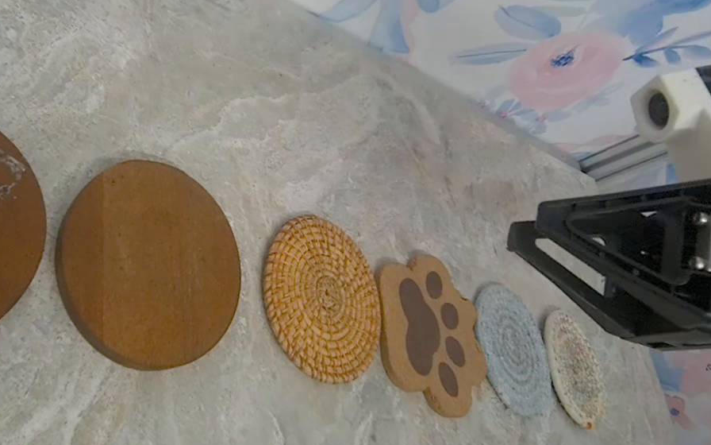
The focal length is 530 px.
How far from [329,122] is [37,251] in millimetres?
267

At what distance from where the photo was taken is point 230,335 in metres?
0.314

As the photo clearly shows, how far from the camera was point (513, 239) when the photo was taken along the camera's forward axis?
1.129 feet

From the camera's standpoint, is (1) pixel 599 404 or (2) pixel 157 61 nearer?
(2) pixel 157 61

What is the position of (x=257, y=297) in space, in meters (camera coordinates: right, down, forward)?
(-0.065, 0.044, 0.337)

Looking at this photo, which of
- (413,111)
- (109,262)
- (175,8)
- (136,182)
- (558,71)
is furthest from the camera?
(558,71)

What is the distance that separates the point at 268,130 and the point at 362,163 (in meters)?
0.100

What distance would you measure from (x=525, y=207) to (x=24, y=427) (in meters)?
0.558

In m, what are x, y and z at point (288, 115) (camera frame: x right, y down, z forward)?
(-0.055, -0.078, 0.414)

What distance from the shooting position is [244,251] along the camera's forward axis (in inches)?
13.40

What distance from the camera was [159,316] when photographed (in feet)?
0.890

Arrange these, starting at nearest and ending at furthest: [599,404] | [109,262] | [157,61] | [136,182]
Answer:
[109,262] < [136,182] < [157,61] < [599,404]

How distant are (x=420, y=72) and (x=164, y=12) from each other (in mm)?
337

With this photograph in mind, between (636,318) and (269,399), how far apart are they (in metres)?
0.211

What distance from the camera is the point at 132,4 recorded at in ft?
1.089

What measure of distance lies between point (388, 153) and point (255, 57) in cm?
15.2

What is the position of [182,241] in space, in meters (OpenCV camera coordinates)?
(-0.100, 0.010, 0.295)

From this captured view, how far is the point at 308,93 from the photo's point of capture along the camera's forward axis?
1.449 ft

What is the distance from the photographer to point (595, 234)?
1.137 feet

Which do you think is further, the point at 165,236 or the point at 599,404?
the point at 599,404

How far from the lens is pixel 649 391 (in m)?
0.723

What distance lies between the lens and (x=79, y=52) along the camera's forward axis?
0.960ft
